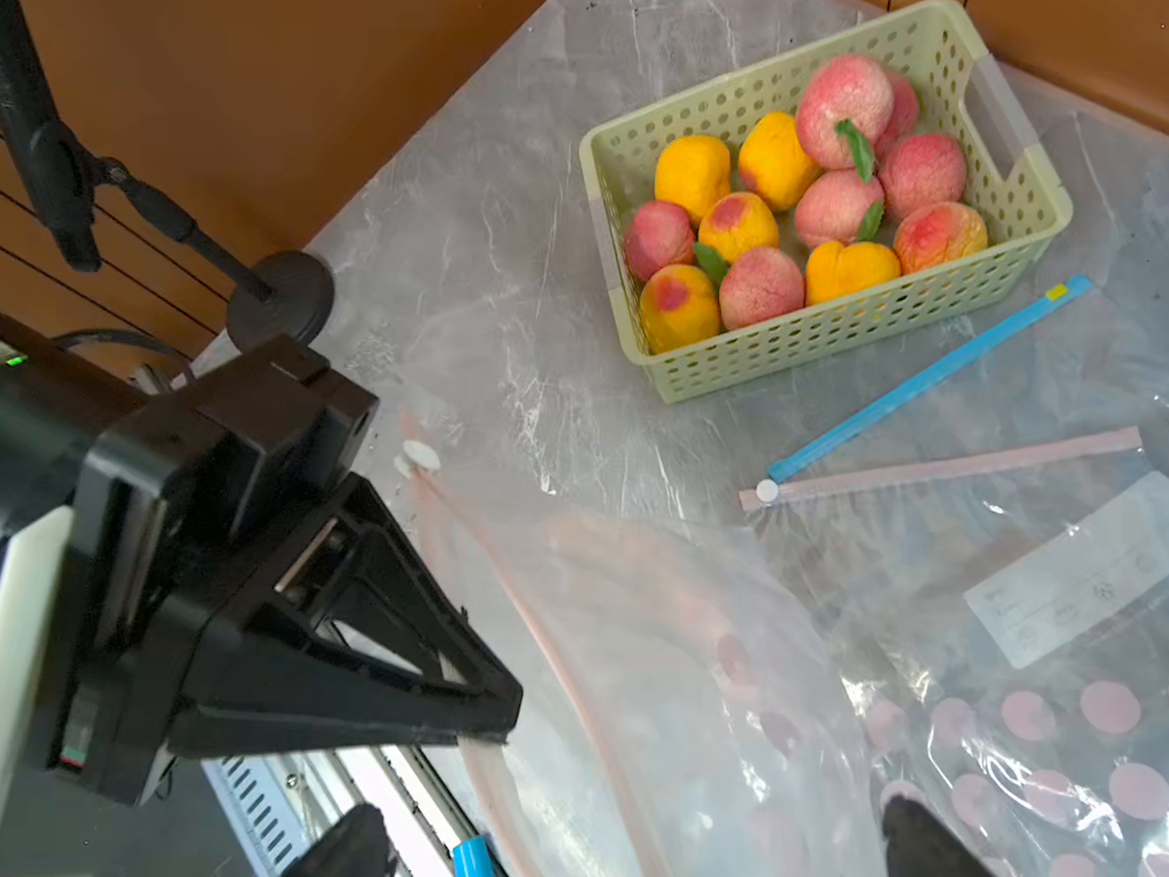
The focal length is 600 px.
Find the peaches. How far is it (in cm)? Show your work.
Pixel: (845, 95)
Endpoints: (810, 78), (878, 141)
Size in the image = √((878 − 810)² + (141 − 78)²) = 93 px
Actual size ≈ 6.2 cm
Distance from the camera = focal length × actual size / size in the image = 600 × 6.2 / 93 = 40.0 cm
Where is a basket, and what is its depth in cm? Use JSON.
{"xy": [832, 339], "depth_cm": 44.0}
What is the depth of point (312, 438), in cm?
15.4
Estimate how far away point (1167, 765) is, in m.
0.351
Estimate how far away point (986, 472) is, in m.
0.417
